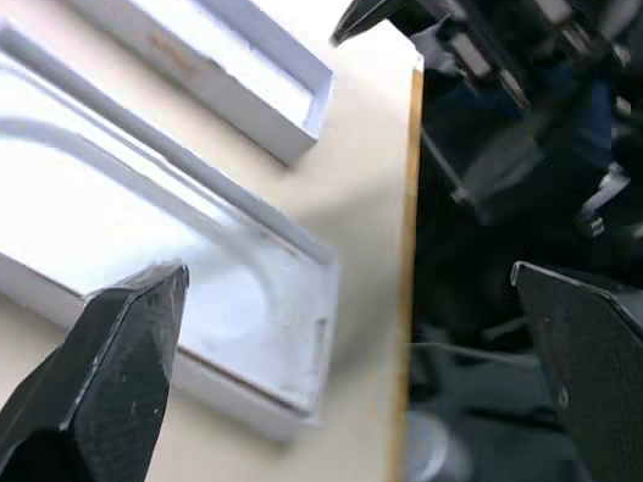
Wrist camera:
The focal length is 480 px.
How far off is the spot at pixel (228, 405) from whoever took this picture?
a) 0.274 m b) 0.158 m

b) 0.158 m

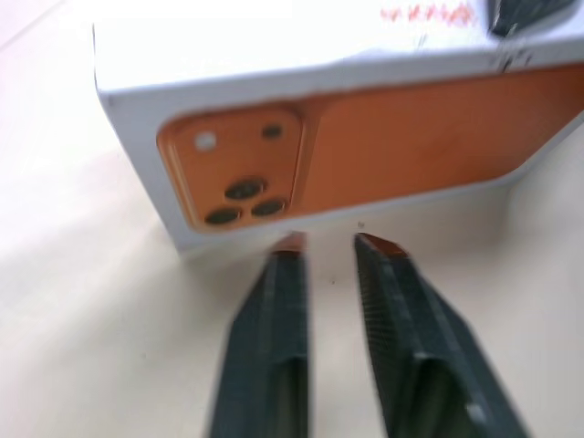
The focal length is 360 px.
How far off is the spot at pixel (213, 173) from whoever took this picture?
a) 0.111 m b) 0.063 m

a) 0.111 m

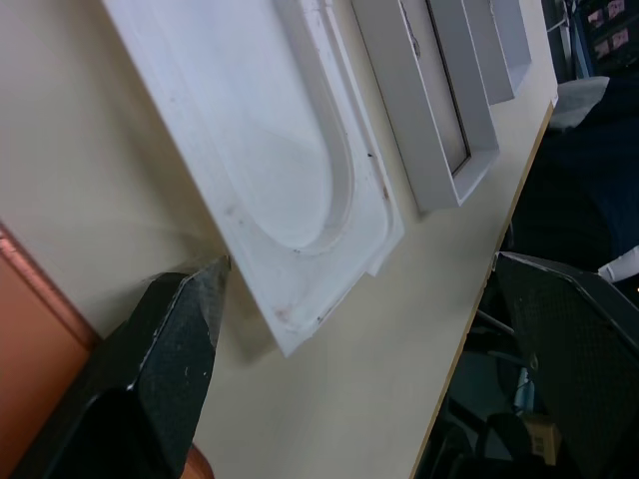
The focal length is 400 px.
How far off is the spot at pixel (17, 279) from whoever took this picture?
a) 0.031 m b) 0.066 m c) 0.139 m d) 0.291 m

b) 0.066 m

